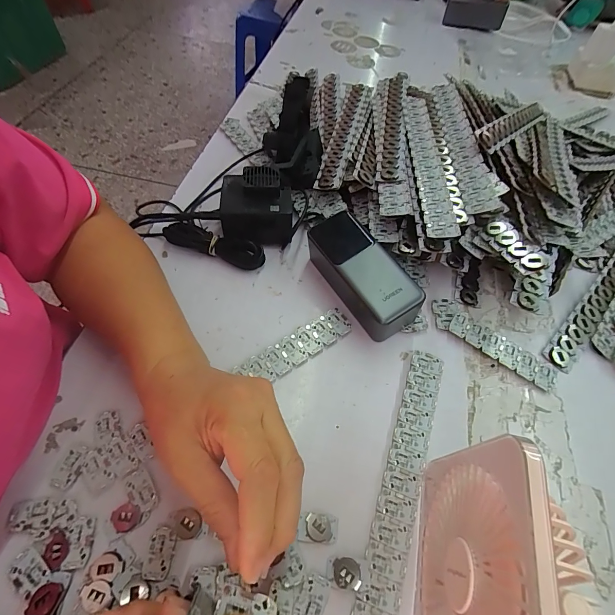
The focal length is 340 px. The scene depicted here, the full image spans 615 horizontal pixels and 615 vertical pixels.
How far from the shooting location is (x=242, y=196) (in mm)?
360

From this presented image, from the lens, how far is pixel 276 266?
1.248 ft

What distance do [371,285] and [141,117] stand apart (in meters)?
2.06

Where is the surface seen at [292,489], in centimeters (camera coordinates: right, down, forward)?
(-0.8, 9.7, 18.0)

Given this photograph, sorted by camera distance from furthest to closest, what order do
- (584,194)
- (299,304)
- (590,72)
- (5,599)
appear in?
(590,72)
(584,194)
(299,304)
(5,599)

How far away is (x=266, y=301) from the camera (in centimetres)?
35.7

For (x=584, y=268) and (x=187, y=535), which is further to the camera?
(x=584, y=268)

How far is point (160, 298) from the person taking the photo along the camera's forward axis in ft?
0.92

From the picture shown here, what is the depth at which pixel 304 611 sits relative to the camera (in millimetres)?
225

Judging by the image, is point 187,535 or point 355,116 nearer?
point 187,535

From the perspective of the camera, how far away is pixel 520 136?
16.22 inches

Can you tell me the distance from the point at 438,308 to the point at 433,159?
6.47 inches

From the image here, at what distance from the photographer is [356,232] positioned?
345mm

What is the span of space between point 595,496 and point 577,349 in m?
0.14

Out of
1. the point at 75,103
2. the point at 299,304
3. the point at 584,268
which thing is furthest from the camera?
the point at 75,103

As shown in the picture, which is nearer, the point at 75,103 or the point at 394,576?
the point at 394,576

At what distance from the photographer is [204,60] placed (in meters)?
2.28

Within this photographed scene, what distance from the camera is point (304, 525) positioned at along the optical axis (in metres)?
0.25

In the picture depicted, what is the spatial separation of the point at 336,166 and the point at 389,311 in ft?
0.68

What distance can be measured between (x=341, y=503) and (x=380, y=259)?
21.0 centimetres

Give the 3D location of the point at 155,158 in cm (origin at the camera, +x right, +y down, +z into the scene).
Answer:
(-74.7, -73.2, 165.9)

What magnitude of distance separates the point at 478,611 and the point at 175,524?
0.650 feet

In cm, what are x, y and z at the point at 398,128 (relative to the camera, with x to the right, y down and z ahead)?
(11.2, -21.9, 41.4)
